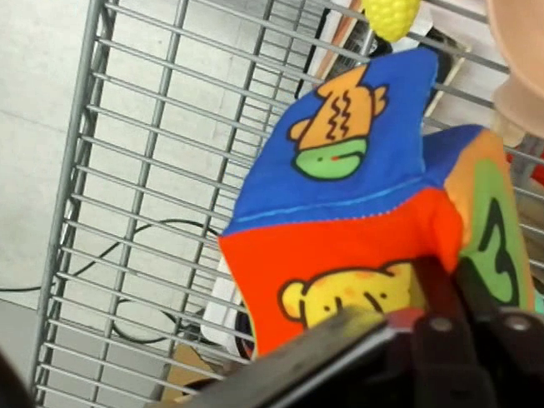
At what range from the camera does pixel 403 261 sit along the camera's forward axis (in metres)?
0.165

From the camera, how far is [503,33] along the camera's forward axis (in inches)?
10.72

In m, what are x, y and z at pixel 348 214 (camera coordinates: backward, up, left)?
(-0.169, -0.003, -0.021)

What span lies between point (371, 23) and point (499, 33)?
0.225ft

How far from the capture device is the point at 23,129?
46.36 inches

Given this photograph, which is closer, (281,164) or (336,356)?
(336,356)

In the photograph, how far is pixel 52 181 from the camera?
1.210 m

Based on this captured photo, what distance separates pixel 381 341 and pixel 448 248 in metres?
0.049

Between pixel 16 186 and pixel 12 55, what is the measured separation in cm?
24.6

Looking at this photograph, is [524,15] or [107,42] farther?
[107,42]

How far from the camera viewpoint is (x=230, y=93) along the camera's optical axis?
1049mm

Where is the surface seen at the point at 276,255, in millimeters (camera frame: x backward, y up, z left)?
(-184, -15, -2)

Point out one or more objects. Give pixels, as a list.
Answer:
- wire desk (78, 107)

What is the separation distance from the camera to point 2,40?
3.691ft

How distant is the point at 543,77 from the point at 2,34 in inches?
41.25

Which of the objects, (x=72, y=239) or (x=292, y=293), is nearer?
(x=292, y=293)

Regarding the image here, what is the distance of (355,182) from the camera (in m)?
0.177

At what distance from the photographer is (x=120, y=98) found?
112.8 cm
